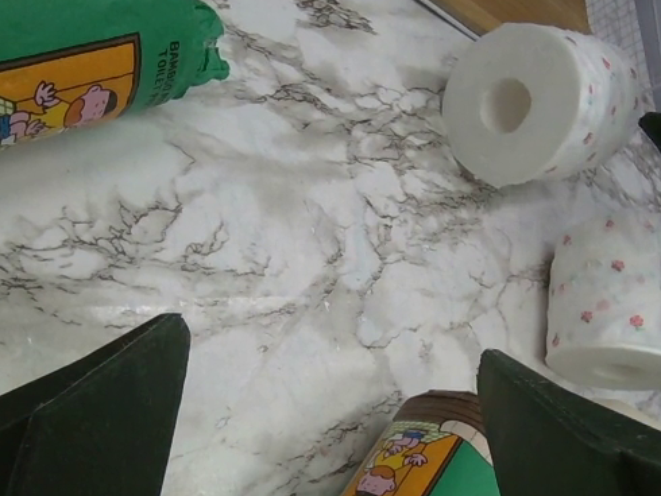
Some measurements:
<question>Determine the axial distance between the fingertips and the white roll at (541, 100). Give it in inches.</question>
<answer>9.9 inches.</answer>
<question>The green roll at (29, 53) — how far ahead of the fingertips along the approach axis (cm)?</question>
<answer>7.5 centimeters.</answer>
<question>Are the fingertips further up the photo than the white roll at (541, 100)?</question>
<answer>No.</answer>
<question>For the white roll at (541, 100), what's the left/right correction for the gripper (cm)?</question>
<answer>Right: 13.8 centimeters.</answer>
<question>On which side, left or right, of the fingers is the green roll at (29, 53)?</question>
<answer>Left.</answer>
